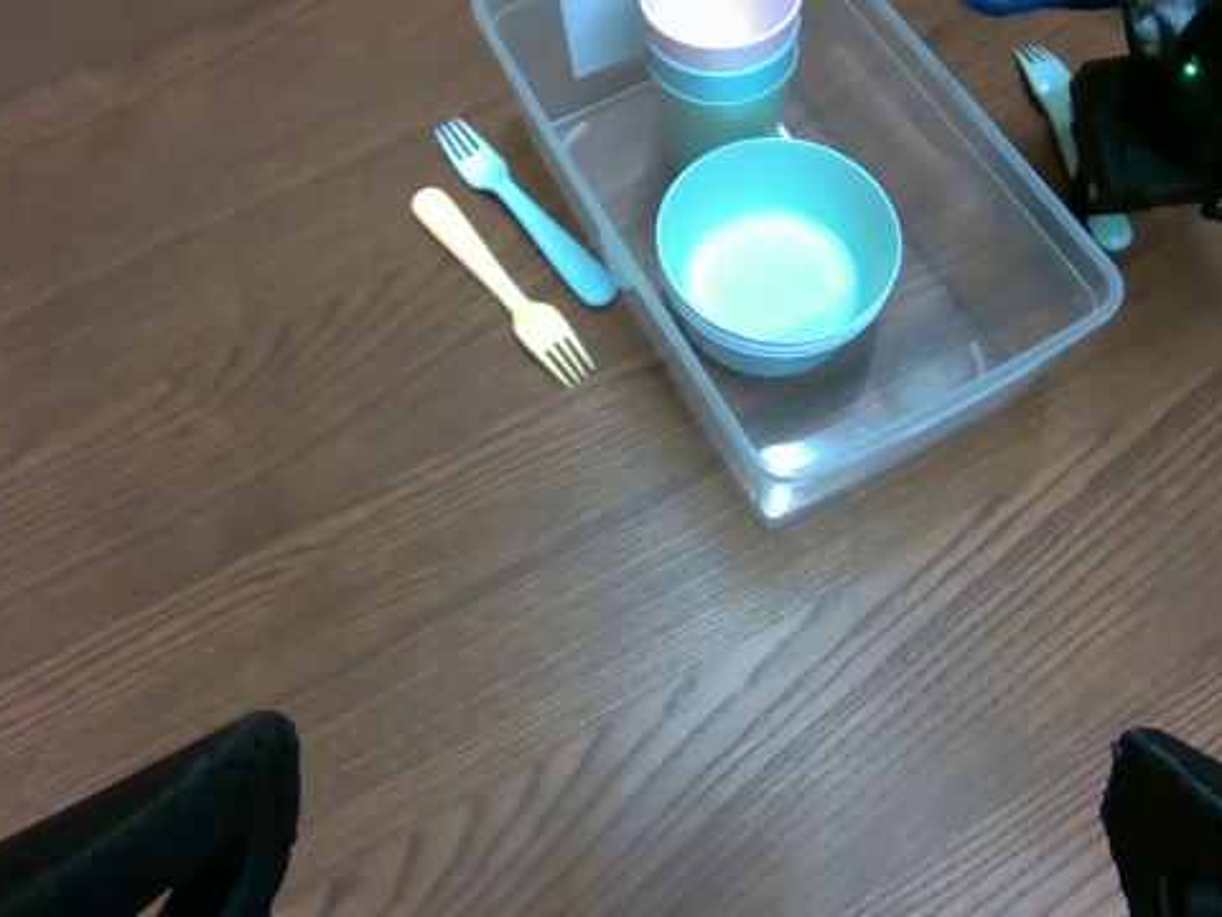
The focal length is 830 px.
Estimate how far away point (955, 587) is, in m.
0.406
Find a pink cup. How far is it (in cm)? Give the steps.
Pixel: (721, 36)
Opposite edges: (647, 36), (790, 36)
Apparent size = 790 - 647 = 143 px
Physical size ≈ 6.6 cm
Distance from the camera = focal length × physical size / apparent size = 830 × 6.6 / 143 = 38.3 cm
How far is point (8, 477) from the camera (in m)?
0.435
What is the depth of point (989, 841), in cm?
36.5
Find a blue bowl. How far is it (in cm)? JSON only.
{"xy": [780, 225], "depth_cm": 45.6}
